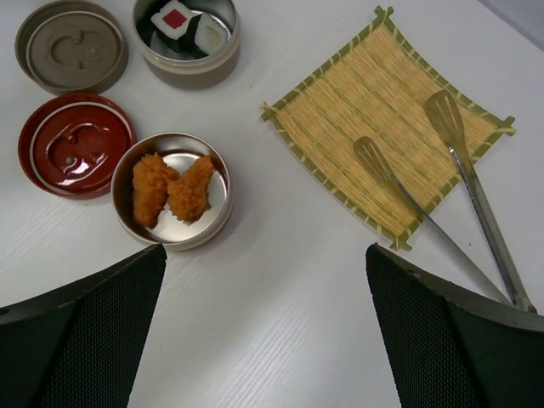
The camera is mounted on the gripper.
Input: What is the remaining forward travel for the fingers to reach the red lid?
(A) 20.6 cm
(B) 38.8 cm
Output: A
Input: What is the remaining forward travel for the fingers to reach the white sushi roll at (210,37)?
(A) 29.3 cm
(B) 53.8 cm
Output: A
Input: Should the hand be moved left or right to match up with the red lid?
(A) right
(B) left
Output: B
Input: gripper to the white sushi roll at (210,37): go left or go right?
(A) right
(B) left
Output: B
